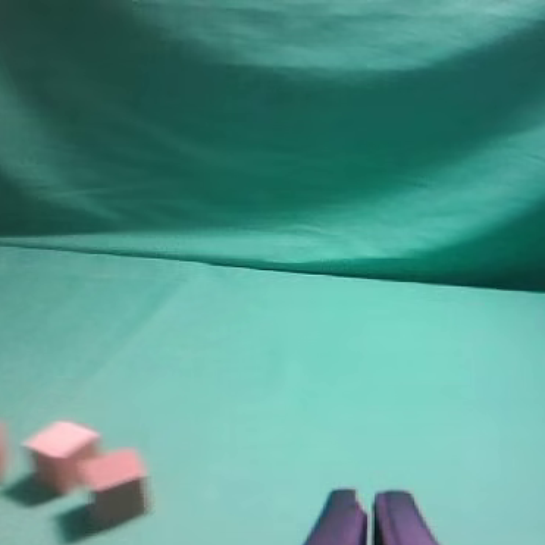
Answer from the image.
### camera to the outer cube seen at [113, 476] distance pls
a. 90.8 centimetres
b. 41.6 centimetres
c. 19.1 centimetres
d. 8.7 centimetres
b

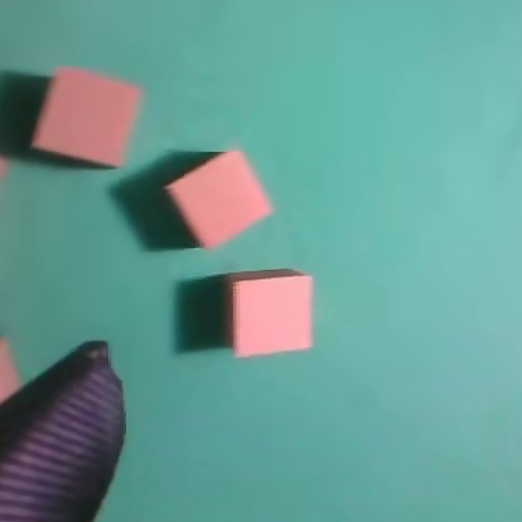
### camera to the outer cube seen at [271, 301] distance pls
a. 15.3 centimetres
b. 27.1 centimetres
b

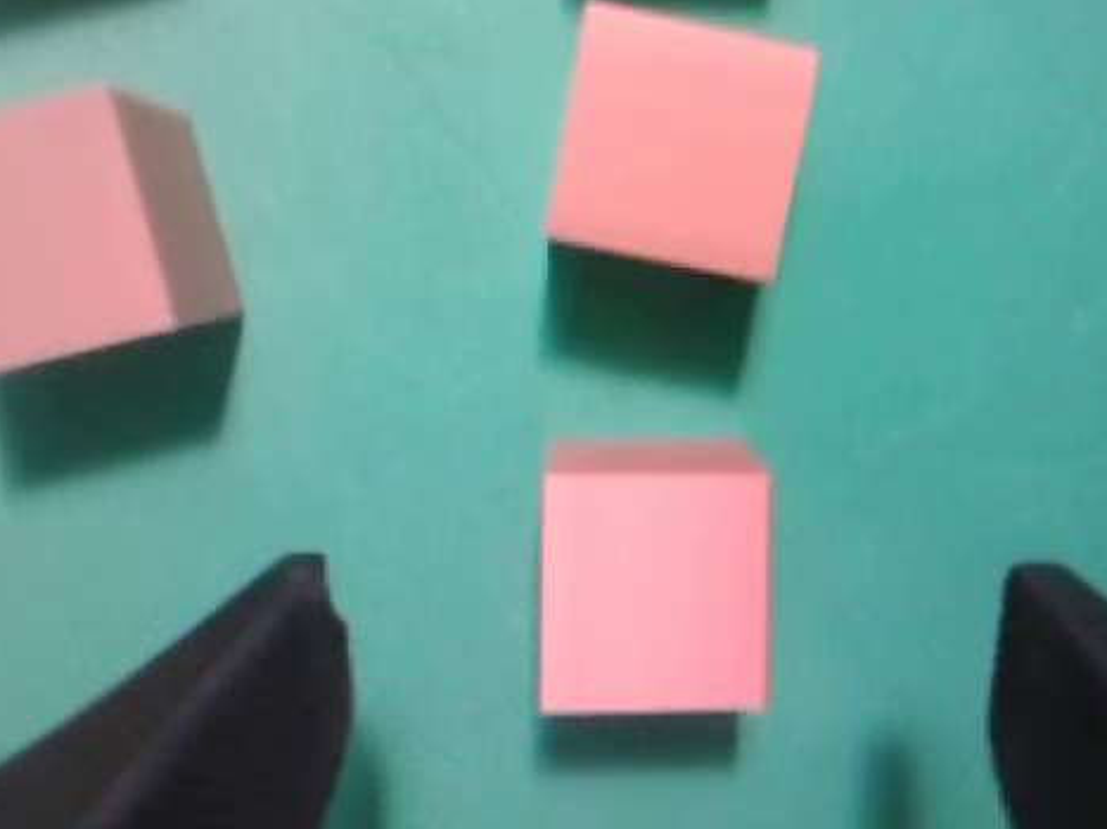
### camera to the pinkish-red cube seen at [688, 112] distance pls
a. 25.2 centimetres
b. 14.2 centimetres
b

